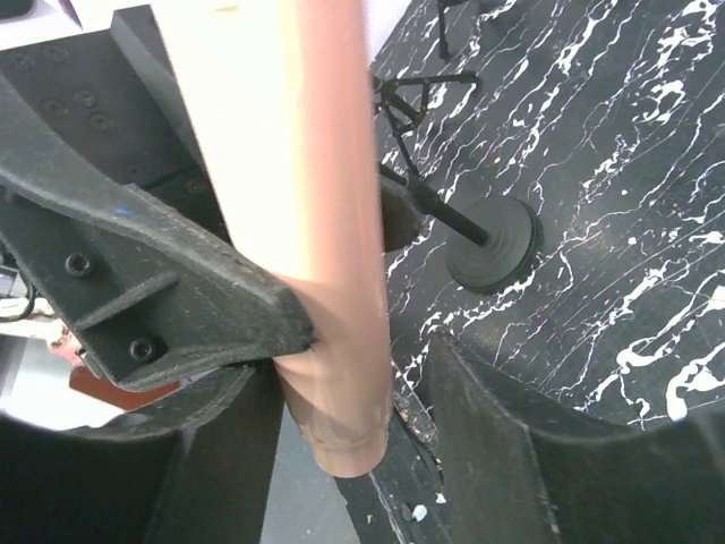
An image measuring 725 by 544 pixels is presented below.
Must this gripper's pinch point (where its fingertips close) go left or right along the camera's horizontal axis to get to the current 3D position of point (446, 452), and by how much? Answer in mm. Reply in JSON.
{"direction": "right", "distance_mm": 22}

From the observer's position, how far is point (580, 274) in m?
0.402

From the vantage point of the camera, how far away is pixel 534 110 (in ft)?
1.640

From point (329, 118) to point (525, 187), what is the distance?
1.473 ft

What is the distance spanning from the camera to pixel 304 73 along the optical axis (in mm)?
66

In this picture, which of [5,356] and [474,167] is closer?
[474,167]

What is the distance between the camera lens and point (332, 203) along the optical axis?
0.080 meters

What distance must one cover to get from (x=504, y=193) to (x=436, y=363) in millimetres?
413

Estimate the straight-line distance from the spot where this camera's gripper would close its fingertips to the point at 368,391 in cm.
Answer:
4.1

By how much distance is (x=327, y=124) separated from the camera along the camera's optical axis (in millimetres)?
72

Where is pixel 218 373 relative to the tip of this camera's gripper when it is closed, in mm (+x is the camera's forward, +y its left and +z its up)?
(-50, 31, -2)

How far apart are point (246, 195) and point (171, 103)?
0.277 ft

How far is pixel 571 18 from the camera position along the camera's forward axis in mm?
503

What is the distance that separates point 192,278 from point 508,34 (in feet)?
2.007

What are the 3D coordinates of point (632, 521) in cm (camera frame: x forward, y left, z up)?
(4.2, -2.6, -2.3)

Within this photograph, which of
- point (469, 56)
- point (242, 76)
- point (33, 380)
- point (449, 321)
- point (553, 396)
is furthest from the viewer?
point (33, 380)

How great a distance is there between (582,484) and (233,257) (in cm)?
6.9

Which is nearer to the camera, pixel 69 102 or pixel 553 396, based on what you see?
pixel 69 102

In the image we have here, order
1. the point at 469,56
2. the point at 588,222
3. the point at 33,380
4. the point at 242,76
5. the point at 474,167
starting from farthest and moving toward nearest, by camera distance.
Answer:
the point at 33,380 → the point at 469,56 → the point at 474,167 → the point at 588,222 → the point at 242,76

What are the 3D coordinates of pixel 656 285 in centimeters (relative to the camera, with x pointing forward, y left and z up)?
(35.3, -23.5, -0.7)

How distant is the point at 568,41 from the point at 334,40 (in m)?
0.542

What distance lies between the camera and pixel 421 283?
0.541 meters

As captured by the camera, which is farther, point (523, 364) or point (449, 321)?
point (449, 321)

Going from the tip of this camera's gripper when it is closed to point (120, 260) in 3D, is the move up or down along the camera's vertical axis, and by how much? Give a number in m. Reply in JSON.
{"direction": "up", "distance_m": 0.024}

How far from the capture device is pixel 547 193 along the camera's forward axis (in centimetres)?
45.3

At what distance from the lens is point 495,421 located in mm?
73

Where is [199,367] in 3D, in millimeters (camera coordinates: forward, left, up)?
(112, 41, -23)
